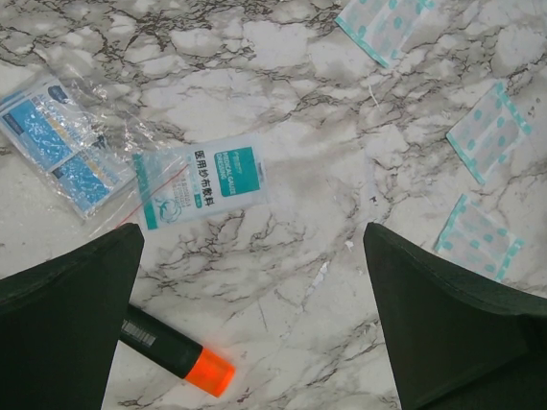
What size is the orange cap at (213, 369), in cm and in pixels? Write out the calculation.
Actual size ≈ 2.5 cm
Endpoints: (202, 388), (220, 358)
Apparent size = √((220 − 202)² + (388 − 358)²) = 35 px
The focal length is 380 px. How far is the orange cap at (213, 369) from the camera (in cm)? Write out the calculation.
Depth = focal length × actual size ÷ apparent size = 380 × 2.5 ÷ 35 = 27.1 cm
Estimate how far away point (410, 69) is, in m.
0.35
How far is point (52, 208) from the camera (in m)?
0.27
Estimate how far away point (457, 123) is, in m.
0.37
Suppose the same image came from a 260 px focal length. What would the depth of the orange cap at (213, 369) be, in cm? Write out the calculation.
Depth = focal length × actual size ÷ apparent size = 260 × 2.5 ÷ 35 = 18.6 cm
